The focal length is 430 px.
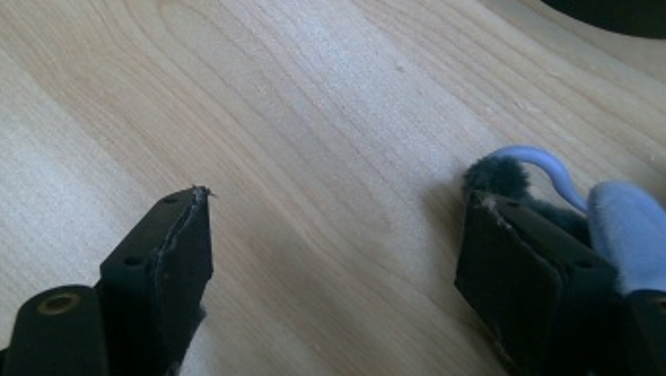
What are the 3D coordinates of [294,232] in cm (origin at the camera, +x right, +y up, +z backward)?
(-1.2, -1.4, -13.0)

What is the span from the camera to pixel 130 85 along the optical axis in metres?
0.131

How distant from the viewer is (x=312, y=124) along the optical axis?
13.6 centimetres

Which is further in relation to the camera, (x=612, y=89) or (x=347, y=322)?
(x=612, y=89)

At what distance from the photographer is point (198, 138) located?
0.131 m

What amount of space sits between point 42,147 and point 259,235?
0.072m

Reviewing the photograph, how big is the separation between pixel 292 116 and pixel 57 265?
84 mm

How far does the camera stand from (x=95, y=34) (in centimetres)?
13.3

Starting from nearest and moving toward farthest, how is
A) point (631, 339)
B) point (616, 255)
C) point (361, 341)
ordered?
point (631, 339)
point (616, 255)
point (361, 341)

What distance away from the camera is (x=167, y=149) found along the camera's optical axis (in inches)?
5.09

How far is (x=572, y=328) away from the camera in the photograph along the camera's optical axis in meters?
0.070

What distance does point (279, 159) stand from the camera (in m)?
0.133

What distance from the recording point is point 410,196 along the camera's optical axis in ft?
0.448

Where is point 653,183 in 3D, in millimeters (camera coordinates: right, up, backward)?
(105, 1, -147)

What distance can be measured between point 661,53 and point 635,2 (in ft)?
0.087

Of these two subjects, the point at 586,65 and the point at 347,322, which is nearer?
the point at 347,322

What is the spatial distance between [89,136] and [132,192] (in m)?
0.023

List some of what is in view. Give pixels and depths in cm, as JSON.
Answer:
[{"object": "small plush toy", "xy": [647, 234], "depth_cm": 9.1}]
